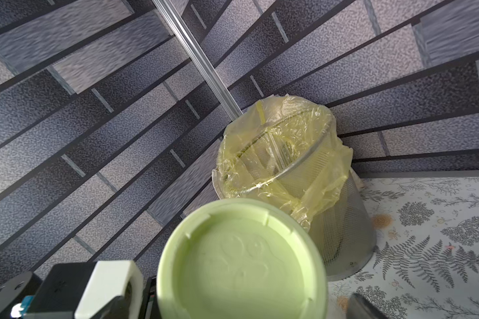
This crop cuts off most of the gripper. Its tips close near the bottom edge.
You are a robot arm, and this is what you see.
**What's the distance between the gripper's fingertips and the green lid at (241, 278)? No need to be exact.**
2 cm.

